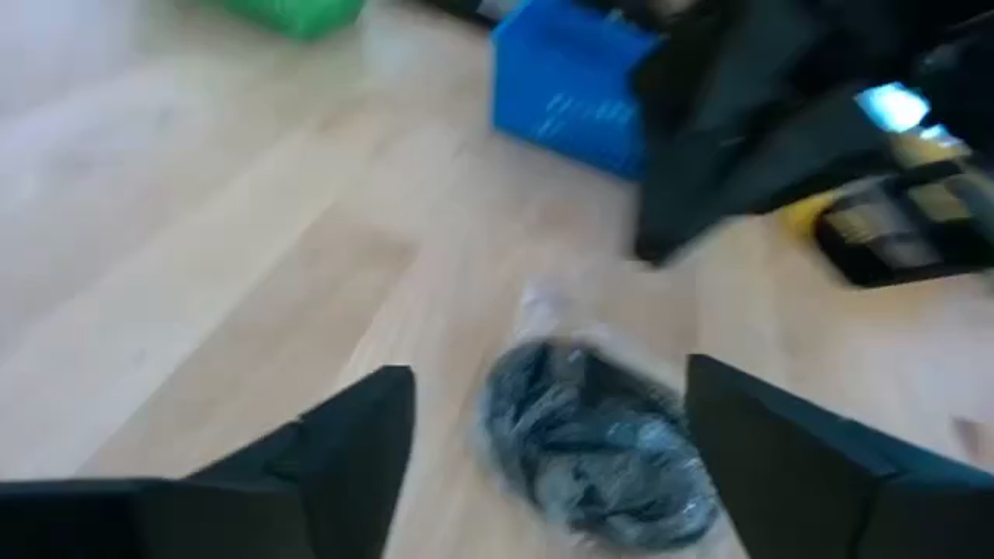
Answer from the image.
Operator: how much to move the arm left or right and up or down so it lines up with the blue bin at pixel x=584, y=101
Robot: 3.7cm right / 5.6cm up
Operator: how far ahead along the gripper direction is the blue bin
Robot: 21.3cm
